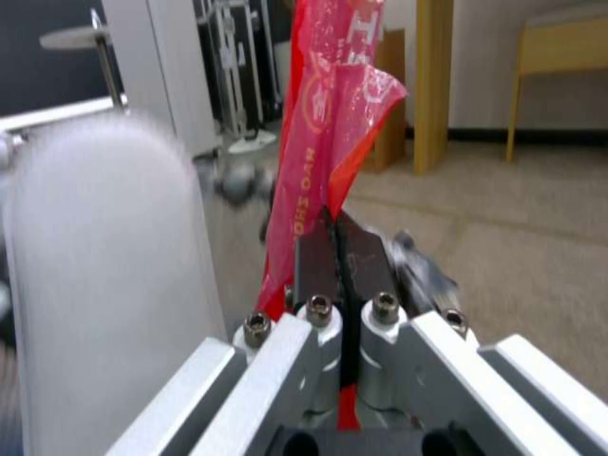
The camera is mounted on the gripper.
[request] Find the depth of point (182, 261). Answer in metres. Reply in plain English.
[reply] Point (182, 261) sits 0.16 m from the camera.
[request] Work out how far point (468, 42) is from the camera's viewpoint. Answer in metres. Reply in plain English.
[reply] The distance between the lens and point (468, 42) is 1.51 m.
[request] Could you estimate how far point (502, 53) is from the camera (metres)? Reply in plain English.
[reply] Point (502, 53) has a depth from the camera of 1.43 m.
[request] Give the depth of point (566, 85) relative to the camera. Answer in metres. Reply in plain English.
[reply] The range from the camera to point (566, 85) is 1.29 m.
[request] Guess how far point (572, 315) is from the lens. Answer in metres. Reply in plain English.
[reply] The range from the camera to point (572, 315) is 0.60 m.
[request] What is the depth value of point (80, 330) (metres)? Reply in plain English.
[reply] The distance from the camera to point (80, 330) is 0.14 m.
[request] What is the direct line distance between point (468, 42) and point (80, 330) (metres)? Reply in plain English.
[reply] Between point (468, 42) and point (80, 330), the distance is 1.79 m.
